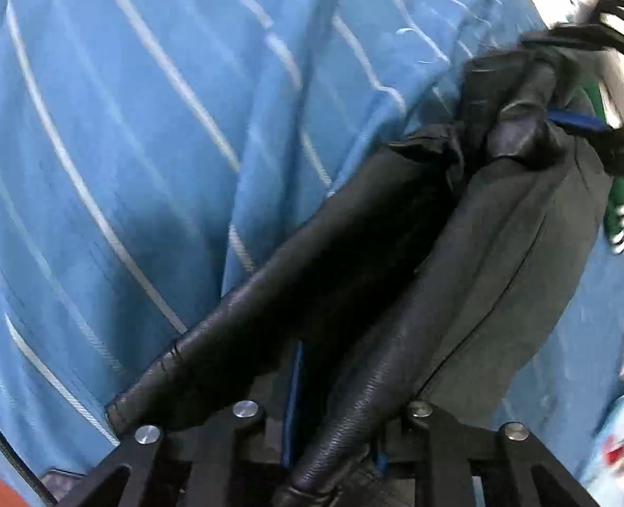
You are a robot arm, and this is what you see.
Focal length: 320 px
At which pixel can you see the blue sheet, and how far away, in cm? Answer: (110, 115), 10cm
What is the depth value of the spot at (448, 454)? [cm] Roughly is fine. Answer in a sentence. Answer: The spot at (448, 454) lies at roughly 6cm from the camera.
